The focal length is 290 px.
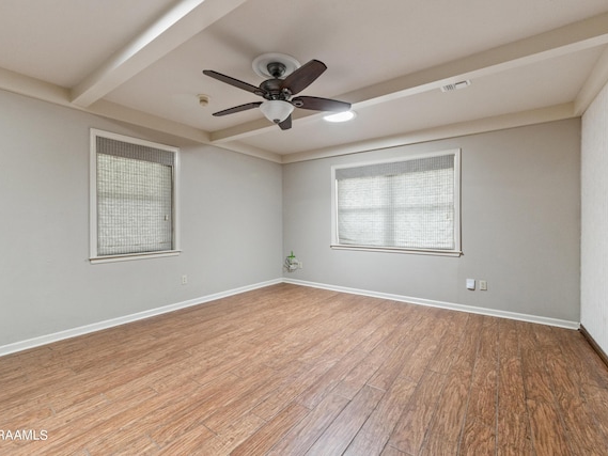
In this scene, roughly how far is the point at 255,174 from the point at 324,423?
13.5 ft

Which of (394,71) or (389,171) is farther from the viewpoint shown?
(389,171)

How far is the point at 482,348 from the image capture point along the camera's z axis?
2748mm

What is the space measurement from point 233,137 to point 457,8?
286 cm

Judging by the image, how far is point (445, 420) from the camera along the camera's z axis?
1749 millimetres

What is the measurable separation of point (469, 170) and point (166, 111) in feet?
12.6

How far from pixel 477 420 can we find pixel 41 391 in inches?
111

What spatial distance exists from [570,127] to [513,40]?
1.88m

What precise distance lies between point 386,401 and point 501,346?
156 centimetres

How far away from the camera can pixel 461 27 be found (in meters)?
1.96

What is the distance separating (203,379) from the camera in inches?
84.8

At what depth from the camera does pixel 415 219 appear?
4321 millimetres

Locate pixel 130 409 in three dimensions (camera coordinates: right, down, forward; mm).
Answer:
(-1076, 1126, 1787)

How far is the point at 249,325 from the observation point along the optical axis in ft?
10.9

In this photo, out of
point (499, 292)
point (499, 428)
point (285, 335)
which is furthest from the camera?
point (499, 292)

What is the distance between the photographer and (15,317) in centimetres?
257

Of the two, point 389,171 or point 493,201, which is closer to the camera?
point 493,201

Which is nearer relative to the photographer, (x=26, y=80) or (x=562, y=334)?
(x=26, y=80)

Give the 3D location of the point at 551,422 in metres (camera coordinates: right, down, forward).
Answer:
(1.42, 1.12, 1.74)

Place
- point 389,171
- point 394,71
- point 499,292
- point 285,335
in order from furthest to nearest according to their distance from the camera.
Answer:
point 389,171, point 499,292, point 285,335, point 394,71

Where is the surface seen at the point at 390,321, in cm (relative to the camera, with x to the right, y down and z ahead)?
(100, 109, 345)

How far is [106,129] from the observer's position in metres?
3.17

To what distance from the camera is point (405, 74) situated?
2.56 metres
